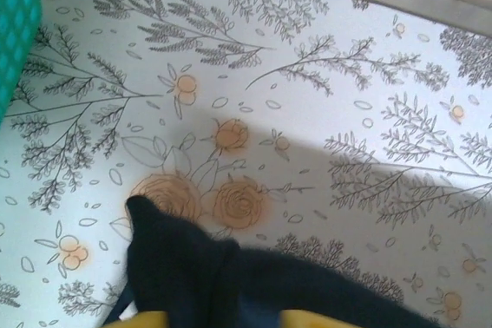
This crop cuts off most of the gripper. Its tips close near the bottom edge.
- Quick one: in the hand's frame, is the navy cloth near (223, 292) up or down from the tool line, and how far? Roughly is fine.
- 2 inches down.
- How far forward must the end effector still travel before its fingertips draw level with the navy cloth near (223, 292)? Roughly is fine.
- Roughly 3 inches.
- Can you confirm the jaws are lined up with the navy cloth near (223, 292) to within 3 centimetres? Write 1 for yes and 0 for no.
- 0
